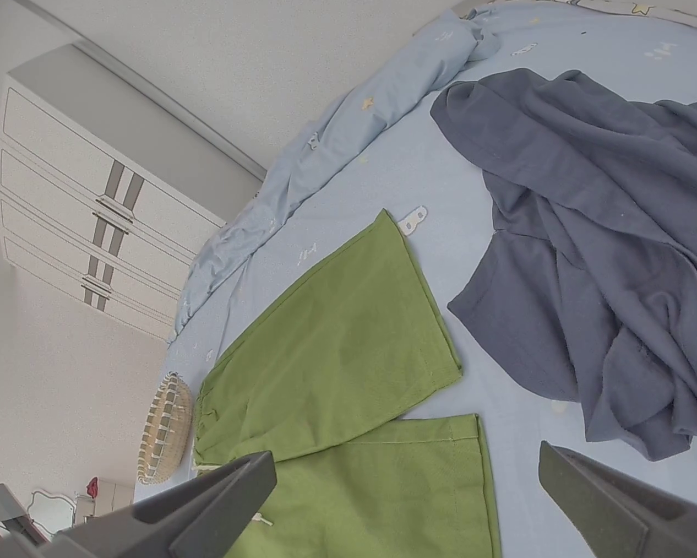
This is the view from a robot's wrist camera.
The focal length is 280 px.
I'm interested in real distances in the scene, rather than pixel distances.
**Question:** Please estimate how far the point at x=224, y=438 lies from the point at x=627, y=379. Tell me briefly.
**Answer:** roughly 18.3 inches

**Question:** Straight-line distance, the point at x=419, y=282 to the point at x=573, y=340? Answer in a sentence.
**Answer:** It's about 6.1 inches.

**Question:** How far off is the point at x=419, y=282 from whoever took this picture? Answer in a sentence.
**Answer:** The camera is 10.5 inches from the point at x=419, y=282.

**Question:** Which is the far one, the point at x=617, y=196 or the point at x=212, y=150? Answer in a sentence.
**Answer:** The more distant is the point at x=212, y=150.

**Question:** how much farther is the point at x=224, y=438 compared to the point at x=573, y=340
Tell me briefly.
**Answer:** 9.8 inches.

